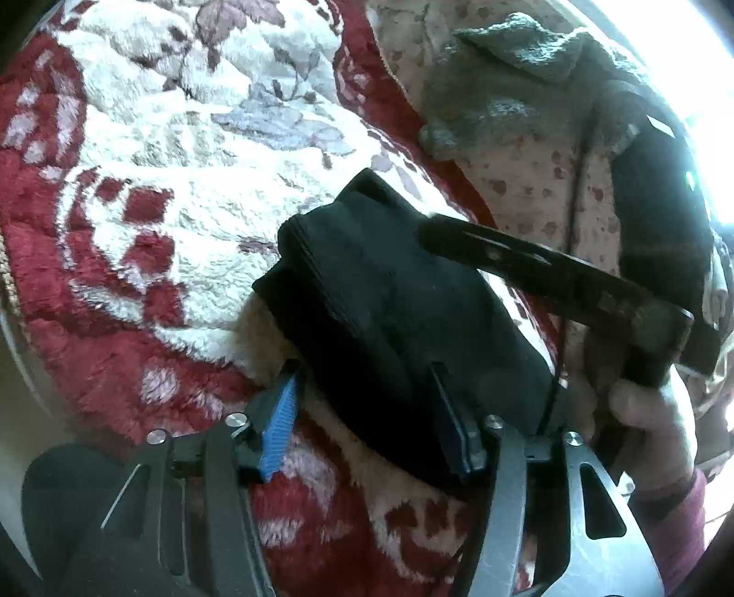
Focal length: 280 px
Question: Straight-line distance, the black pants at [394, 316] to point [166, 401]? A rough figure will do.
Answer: approx 10 cm

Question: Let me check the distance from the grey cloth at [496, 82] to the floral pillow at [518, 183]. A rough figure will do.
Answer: About 17 cm, straight-line.

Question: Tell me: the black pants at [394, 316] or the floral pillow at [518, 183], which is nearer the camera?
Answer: The black pants is in front.

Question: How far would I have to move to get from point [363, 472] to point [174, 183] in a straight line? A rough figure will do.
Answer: roughly 18 cm

